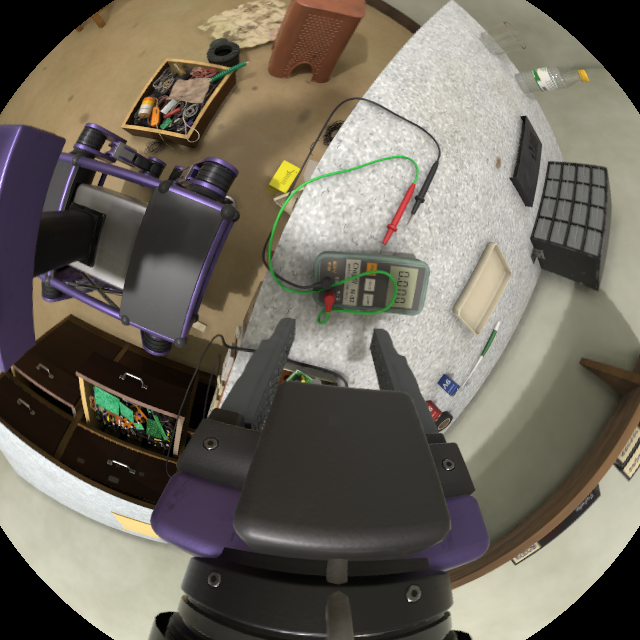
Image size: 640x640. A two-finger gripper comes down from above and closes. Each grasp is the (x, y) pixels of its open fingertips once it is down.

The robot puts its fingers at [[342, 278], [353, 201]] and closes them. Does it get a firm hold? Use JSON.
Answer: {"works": false, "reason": "finger_hits_object"}

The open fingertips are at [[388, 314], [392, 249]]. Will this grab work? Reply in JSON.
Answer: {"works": true}

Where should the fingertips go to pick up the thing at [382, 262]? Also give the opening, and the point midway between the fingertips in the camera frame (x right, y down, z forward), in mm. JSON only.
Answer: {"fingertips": [[365, 318], [373, 243]], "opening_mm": 87, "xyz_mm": [54, -41, 245]}

